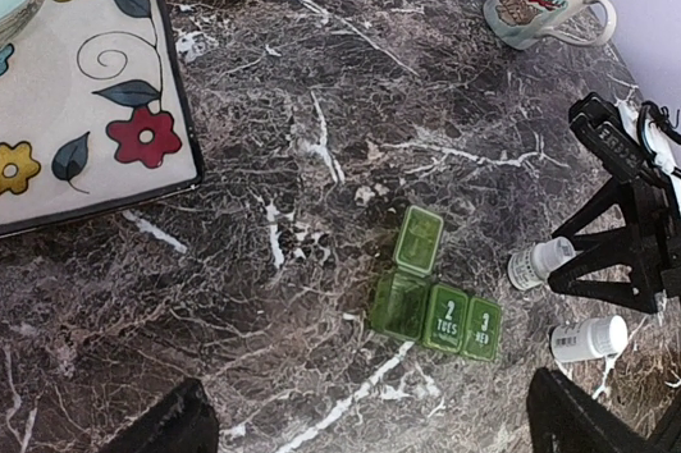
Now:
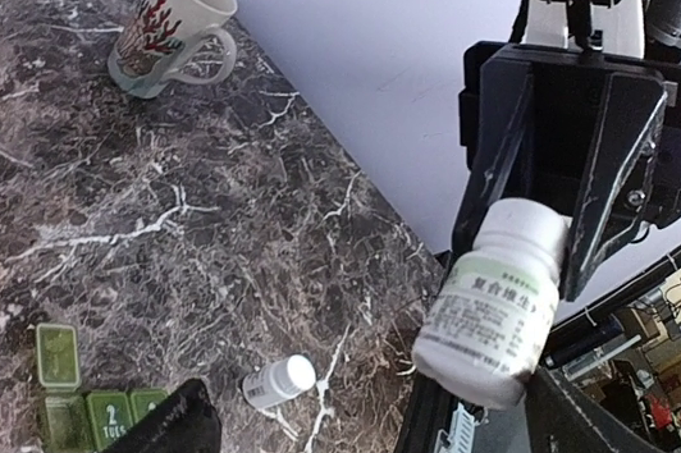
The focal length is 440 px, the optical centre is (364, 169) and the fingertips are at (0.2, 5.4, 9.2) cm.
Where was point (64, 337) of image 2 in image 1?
[430, 226]
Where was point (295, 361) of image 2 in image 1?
[617, 321]
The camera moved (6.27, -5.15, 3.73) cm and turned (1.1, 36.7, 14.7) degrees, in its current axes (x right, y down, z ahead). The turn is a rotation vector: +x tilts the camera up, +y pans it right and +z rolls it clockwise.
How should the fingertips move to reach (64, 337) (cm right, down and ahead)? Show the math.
Same point in image 1: (430, 226)
Lens distortion: too large to triangulate
Estimated depth ≈ 21.3 cm
Right of the camera ≈ -18.4 cm
Down from the camera ≈ 10.3 cm
Offset = (right, down, depth) − fingertips = (-18.4, 10.3, 21.3) − (0.2, 5.4, 9.2) = (-18.6, 4.9, 12.1) cm
If I closed now, would that point be between the fingertips? no
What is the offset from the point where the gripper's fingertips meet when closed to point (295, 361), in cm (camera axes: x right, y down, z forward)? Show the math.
Same point in image 1: (617, 321)
Lens distortion: too large to triangulate
Estimated depth ≈ 31.0 cm
Right of the camera ≈ -5.3 cm
Down from the camera ≈ 14.6 cm
Offset = (right, down, depth) − fingertips = (-5.3, 14.6, 31.0) − (0.2, 5.4, 9.2) = (-5.5, 9.2, 21.8) cm
If I closed now, would that point be between the fingertips? no
